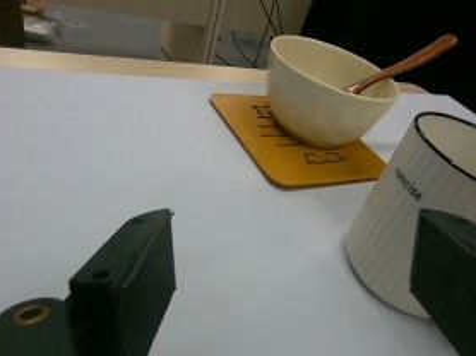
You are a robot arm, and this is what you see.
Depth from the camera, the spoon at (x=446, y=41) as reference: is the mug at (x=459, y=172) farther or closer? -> Closer.
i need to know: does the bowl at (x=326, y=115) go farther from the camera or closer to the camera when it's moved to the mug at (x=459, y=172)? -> Closer.
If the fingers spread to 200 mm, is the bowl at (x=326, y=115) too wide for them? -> No.
